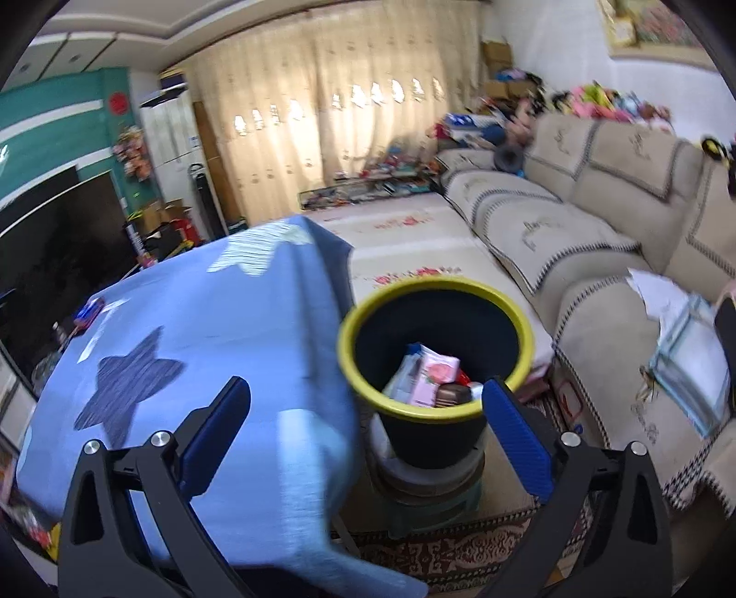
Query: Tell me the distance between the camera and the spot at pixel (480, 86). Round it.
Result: approx. 2.04 m
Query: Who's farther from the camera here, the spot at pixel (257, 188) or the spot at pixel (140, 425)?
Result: the spot at pixel (257, 188)
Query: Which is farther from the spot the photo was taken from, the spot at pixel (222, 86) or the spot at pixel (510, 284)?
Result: the spot at pixel (222, 86)
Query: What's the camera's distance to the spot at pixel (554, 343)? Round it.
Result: approx. 0.75 m
